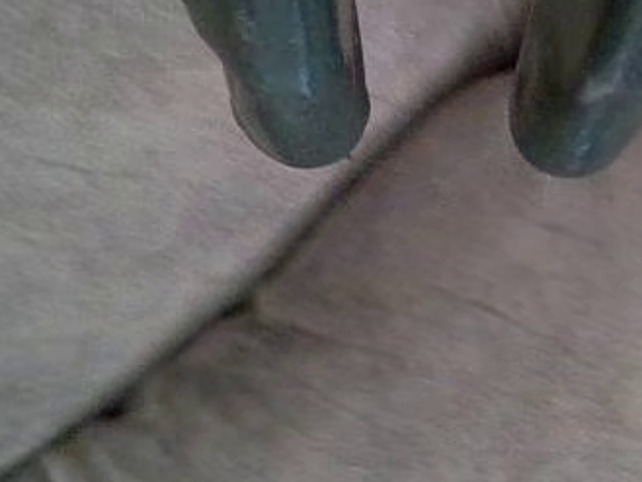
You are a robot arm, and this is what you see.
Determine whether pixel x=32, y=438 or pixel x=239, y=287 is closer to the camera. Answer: That's pixel x=239, y=287.
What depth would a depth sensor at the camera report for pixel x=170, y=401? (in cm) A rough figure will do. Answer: It's 26 cm away.
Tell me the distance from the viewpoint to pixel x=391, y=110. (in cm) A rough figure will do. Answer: The camera is 24 cm from pixel x=391, y=110.
